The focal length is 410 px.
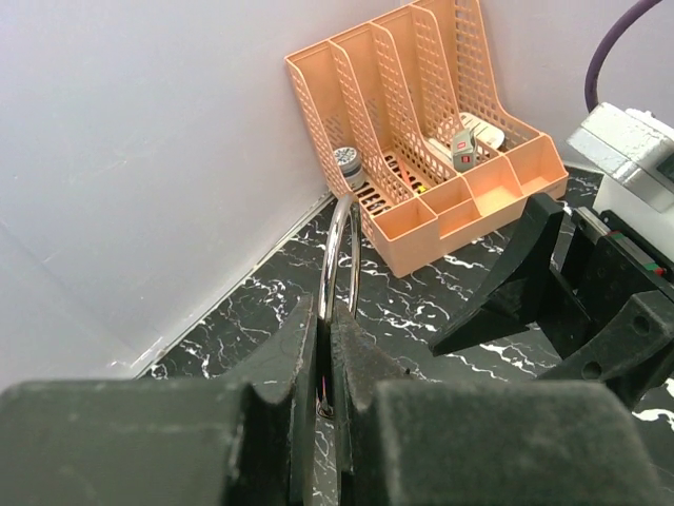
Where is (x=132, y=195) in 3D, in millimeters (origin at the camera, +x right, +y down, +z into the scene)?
(-288, -88, 601)

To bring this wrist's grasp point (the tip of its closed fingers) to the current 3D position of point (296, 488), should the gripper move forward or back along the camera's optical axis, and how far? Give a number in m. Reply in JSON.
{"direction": "back", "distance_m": 0.082}

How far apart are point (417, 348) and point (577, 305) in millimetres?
356

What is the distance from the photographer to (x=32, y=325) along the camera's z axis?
56.0 centimetres

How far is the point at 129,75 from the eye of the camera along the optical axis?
0.55 meters

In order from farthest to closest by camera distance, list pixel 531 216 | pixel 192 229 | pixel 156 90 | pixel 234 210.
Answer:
pixel 234 210 > pixel 192 229 > pixel 156 90 > pixel 531 216

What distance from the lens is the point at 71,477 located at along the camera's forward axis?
0.095 feet

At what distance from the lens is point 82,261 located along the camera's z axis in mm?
581

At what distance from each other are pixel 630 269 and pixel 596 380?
0.178 ft

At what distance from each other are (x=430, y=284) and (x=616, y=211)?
43.9 centimetres

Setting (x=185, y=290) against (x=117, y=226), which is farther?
(x=185, y=290)

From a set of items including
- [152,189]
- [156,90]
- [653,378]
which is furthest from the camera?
[152,189]

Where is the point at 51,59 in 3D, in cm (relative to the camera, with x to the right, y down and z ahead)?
(-33.0, -23.2, 48.3)

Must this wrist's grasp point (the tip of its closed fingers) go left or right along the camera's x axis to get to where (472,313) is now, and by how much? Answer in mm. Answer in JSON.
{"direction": "right", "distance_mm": 92}

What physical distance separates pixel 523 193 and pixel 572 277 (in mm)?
521

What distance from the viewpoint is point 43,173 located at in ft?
1.69

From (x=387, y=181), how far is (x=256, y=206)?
24.6 cm

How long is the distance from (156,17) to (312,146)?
1.143 feet

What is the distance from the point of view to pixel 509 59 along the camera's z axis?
0.73 metres

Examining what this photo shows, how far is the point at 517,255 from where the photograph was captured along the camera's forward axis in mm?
244

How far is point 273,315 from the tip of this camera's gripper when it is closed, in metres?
0.55

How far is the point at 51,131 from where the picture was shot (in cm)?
50.6

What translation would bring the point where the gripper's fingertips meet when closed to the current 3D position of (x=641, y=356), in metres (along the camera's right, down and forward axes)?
(0.136, 0.024, 0.026)

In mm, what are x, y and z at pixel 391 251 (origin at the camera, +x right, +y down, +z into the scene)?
(94, -7, 626)

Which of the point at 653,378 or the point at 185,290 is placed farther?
the point at 185,290

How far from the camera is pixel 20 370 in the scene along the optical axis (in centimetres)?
56.7

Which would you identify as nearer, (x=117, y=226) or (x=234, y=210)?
(x=117, y=226)
